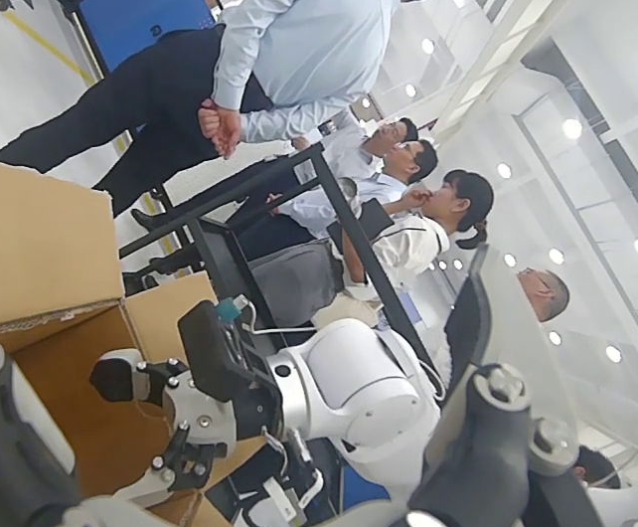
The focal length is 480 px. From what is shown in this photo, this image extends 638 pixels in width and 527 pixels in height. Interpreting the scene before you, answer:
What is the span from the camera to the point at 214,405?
0.39 meters

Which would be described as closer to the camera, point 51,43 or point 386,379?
point 386,379

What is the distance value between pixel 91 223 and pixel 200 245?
2.207 feet

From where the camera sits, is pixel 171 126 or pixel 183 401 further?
pixel 171 126

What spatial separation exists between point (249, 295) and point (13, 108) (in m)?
1.53

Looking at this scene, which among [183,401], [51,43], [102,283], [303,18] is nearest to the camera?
[183,401]

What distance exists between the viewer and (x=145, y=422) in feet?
1.62

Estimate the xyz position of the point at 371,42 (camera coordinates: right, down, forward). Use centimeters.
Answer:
(15.3, -63.8, 136.6)

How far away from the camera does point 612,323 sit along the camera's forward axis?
21.304 ft

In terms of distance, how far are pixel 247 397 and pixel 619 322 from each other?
23.504 feet

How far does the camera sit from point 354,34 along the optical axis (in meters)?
1.32

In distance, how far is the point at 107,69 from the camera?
10.604ft

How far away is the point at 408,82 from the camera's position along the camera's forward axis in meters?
6.61

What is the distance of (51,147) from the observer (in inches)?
52.93

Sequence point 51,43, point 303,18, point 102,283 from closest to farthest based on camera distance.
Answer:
point 102,283, point 303,18, point 51,43

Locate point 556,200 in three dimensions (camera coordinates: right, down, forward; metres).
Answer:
(3.058, -0.828, 6.576)

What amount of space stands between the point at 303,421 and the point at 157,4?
3.62 meters

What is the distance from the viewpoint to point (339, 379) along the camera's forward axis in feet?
1.41

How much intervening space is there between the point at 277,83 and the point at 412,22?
18.714ft

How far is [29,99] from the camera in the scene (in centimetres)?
209.8

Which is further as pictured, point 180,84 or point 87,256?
point 180,84

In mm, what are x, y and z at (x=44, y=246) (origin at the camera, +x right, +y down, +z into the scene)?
(-219, -13, 354)

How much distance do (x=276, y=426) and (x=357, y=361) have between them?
0.303 ft
